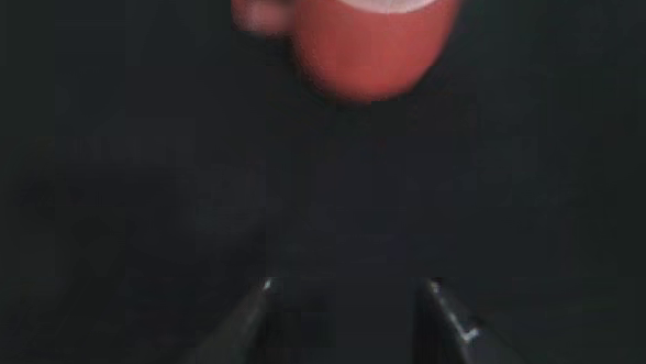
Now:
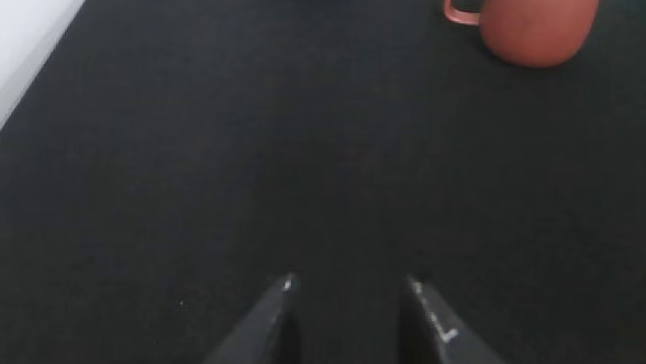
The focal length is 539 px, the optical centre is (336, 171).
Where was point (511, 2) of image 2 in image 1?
[324, 30]
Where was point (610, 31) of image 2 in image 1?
[465, 20]
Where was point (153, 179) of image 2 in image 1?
out of view
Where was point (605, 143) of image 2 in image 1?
[450, 225]
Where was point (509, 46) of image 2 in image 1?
[330, 80]
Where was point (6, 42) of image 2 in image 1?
out of view
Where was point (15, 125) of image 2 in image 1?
out of view
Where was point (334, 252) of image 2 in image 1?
out of view
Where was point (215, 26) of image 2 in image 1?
out of view
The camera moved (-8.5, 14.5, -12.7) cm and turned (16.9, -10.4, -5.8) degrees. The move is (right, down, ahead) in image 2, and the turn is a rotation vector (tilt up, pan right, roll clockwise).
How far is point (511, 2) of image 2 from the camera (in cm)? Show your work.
Match in image 1: (324, 30)
Lens distortion: small
Corrected for the turn = (324, 30) rotated by (-16.9, 10.4, 5.8) degrees = (428, 196)
Disparity in y = 196 - 2 = 194 px
Pixels from centre = 196 - 171 = 25 px
Depth = (focal length × move down - pixels from centre × move ahead) / disparity = (539 × 14.5 - 25 × (-12.7)) / 194 = (7815.5 - (-317.5)) / 194 = 8133 / 194 = 41.9 cm
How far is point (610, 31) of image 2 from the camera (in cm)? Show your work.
Match in image 1: (465, 20)
Lens distortion: small
Corrected for the turn = (465, 20) rotated by (-16.9, 10.4, 5.8) degrees = (575, 198)
Disparity in y = 198 - 31 = 167 px
Pixels from centre = 198 - 171 = 27 px
Depth = (focal length × move down - pixels from centre × move ahead) / disparity = (539 × 14.5 - 27 × (-12.7)) / 167 = (7815.5 - (-342.9)) / 167 = 8158.4 / 167 = 48.9 cm
